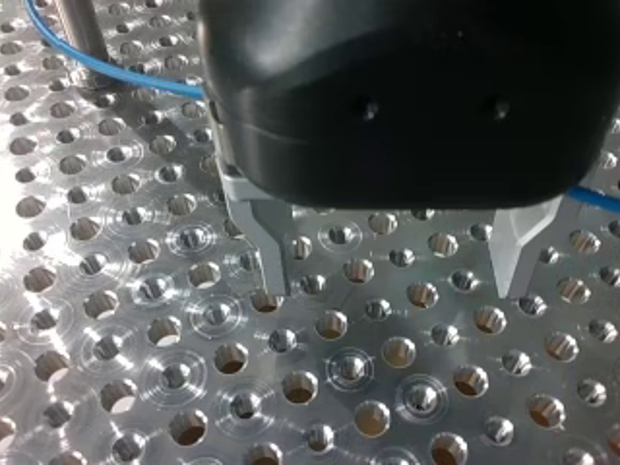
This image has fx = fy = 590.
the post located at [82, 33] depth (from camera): 8.1 inches.
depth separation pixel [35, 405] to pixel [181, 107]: 2.7 inches.
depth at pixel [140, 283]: 6.7 inches.
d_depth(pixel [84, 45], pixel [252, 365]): 2.2 inches.
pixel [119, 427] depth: 5.7 inches.
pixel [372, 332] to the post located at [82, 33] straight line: 5.5 inches.
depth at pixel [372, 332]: 6.3 inches.
